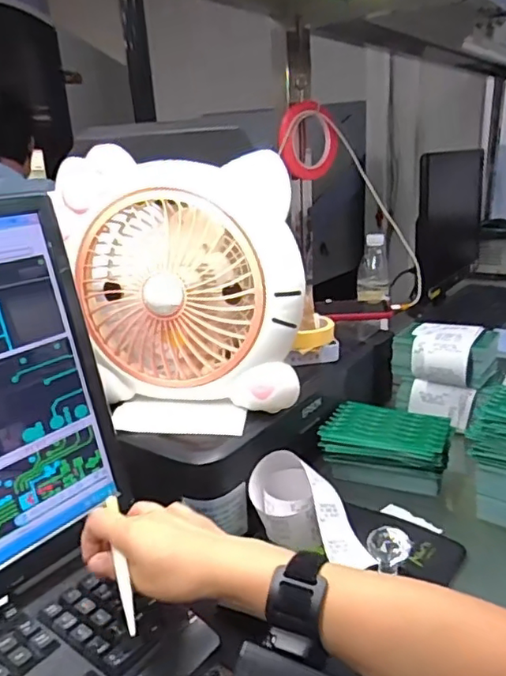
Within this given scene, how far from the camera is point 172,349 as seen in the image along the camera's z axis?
1.928 ft

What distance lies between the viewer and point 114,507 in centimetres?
46.8

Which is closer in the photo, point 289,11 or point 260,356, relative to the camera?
point 260,356

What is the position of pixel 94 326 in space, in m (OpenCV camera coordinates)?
(-0.165, -0.011, 0.602)

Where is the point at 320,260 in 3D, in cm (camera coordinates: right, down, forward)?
(21.8, -24.6, 185.5)

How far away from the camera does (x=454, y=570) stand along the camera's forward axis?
0.534m

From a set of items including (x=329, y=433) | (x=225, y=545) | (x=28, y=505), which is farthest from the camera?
(x=329, y=433)

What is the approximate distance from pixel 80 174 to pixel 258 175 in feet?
0.576

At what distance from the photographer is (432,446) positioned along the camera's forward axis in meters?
0.616

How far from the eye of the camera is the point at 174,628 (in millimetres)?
455

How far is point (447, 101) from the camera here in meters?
1.611

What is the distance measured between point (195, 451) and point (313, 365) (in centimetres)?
22.8

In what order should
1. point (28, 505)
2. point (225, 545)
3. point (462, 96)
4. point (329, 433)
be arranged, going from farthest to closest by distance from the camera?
1. point (462, 96)
2. point (329, 433)
3. point (28, 505)
4. point (225, 545)

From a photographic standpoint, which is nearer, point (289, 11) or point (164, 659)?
point (164, 659)

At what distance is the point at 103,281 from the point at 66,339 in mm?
120

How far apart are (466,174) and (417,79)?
416 millimetres

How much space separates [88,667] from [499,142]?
1.838 meters

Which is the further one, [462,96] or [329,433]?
[462,96]

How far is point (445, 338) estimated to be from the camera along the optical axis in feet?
2.538

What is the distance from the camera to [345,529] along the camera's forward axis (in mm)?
565

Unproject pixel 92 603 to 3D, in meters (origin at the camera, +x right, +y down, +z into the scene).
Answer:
(-0.134, 0.221, 0.462)

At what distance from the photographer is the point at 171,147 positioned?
1817 mm

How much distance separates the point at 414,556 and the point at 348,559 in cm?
6.6
